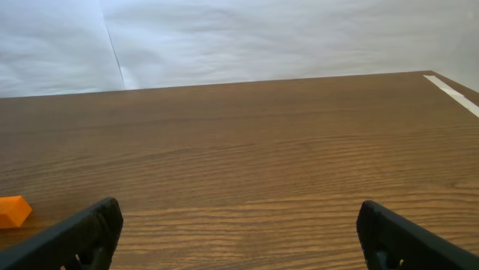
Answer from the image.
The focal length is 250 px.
[request] How far must I push the gripper forward so the fingertips line up with the orange block at column 11, row 211?
[reply] About 12.9 centimetres.
[request] How far does the orange block at column 11, row 211 sit to either side of the jaws?
[reply] Left: 26.5 centimetres.
